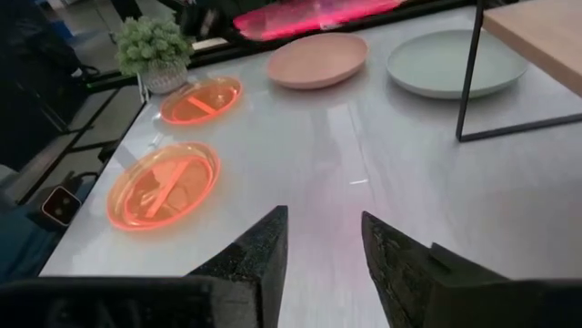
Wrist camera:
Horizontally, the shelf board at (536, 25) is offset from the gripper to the right.
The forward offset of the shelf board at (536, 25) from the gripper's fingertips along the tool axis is 0.156 m.
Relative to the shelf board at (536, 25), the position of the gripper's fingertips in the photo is lower.
